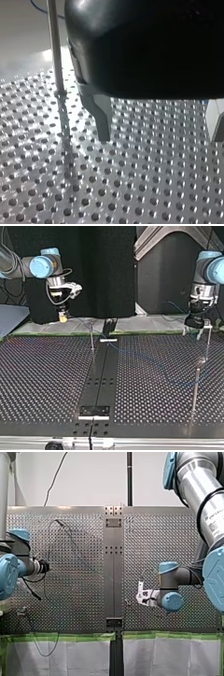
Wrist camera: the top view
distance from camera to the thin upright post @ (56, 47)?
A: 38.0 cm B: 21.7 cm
A
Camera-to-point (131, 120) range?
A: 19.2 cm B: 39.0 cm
B
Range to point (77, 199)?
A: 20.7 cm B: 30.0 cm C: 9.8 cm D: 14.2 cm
B
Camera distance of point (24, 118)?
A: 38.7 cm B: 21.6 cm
A
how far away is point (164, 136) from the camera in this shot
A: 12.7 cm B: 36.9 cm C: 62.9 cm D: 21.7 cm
B
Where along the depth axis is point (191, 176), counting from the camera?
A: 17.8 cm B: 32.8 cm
B
